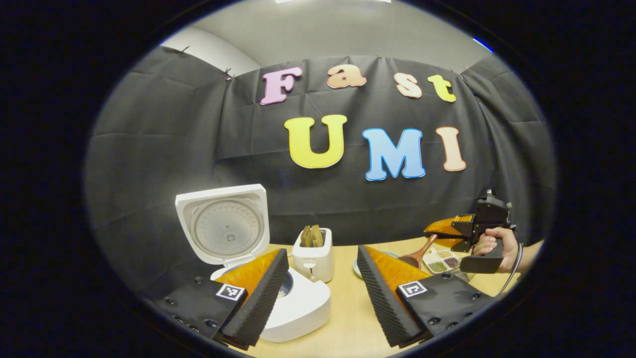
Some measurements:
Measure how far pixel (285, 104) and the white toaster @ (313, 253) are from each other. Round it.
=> 0.95 m.
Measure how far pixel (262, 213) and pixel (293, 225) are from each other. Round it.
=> 0.50 m.
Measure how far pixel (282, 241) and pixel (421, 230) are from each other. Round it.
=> 0.88 m.
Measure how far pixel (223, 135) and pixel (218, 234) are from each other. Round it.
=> 0.88 m.
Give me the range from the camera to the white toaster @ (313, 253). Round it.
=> 0.49 m.
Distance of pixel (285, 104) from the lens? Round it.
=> 0.89 m.
